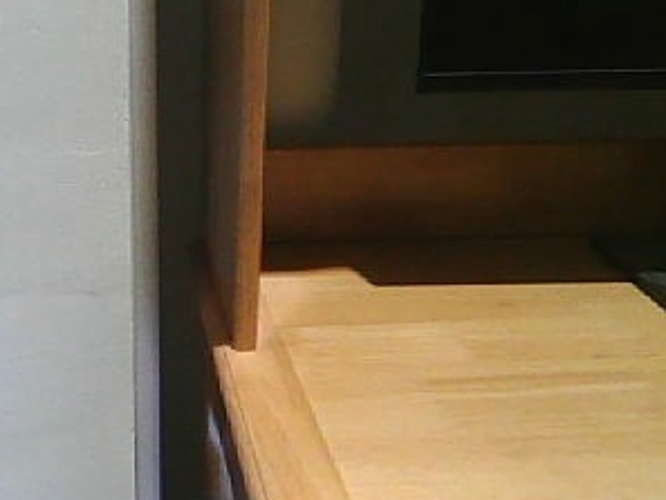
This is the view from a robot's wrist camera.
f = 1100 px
1. Could you estimate how far pixel column 7, row 155 is from the camera?
The depth of pixel column 7, row 155 is 0.669 metres.
2. Distance, pixel column 54, row 496 to pixel column 7, row 155?
Pixel column 7, row 155 lies at a distance from pixel column 54, row 496 of about 0.246 metres.
3. Is pixel column 586, row 422 nearer than 1.4 metres to the camera or not? Return a boolean.
True
4. How far does the camera sit from pixel column 54, row 496?
Judging by eye, pixel column 54, row 496 is 0.750 metres from the camera.
